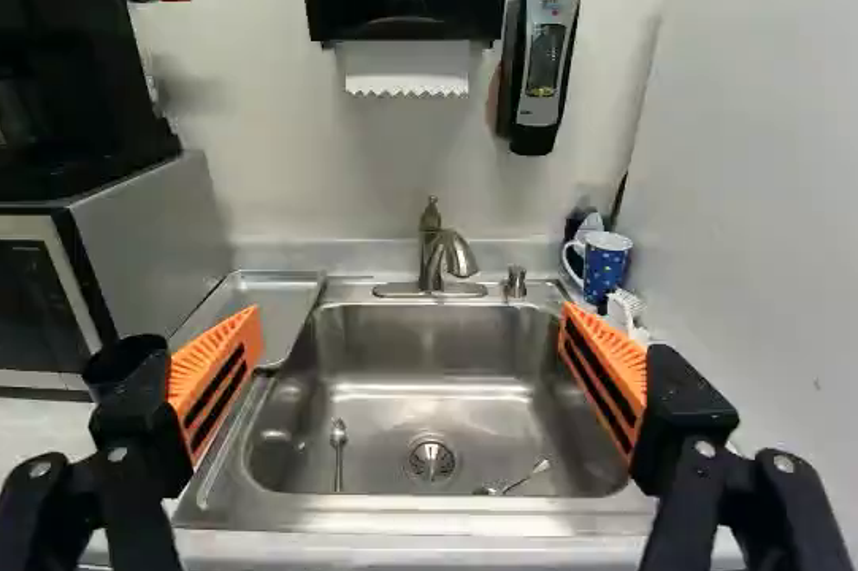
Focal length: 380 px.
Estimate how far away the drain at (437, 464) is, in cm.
70.5
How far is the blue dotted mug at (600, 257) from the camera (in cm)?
75.4
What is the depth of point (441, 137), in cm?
83.9
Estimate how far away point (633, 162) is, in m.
0.781
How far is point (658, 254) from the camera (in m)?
0.696
